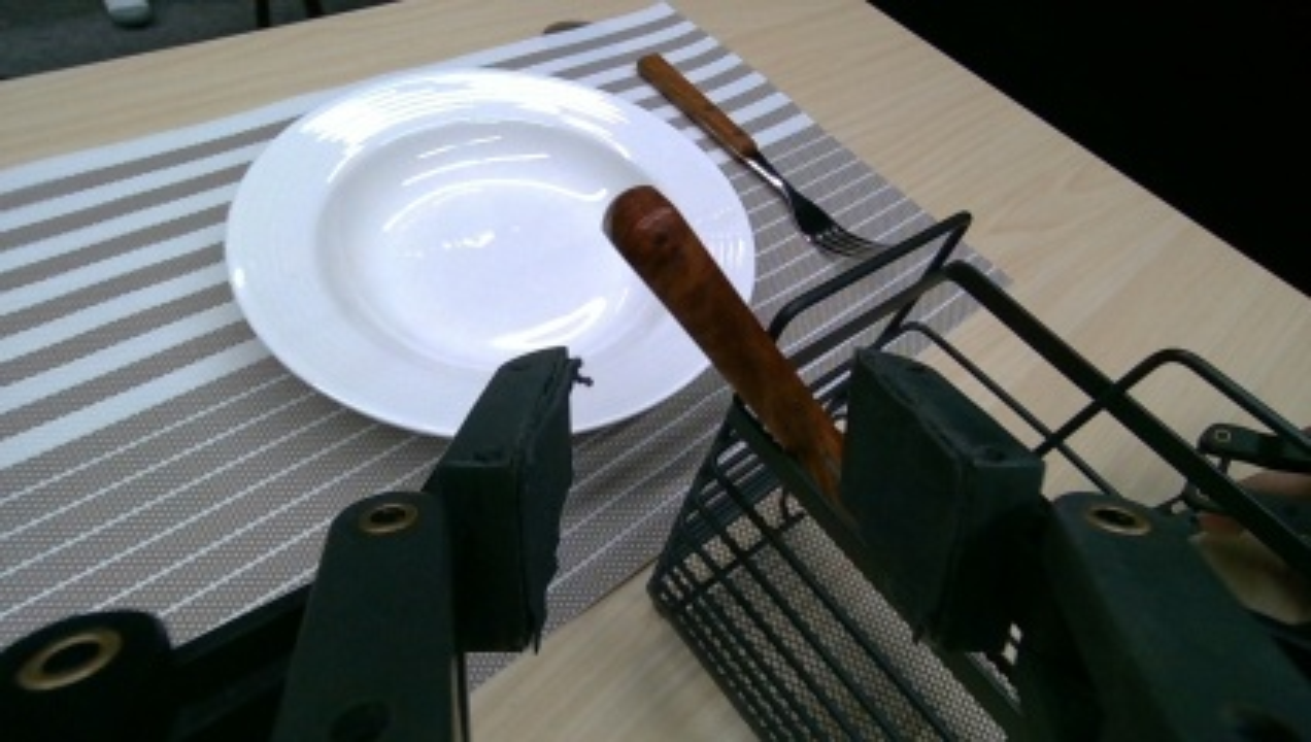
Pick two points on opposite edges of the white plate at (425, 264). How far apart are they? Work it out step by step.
True size ≈ 20.3 cm
Edge pixels: (227, 253), (752, 253)
Size in the image = 752 - 227 = 525 px
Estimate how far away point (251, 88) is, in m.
0.350
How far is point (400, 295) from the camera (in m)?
0.277
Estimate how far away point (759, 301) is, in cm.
32.0
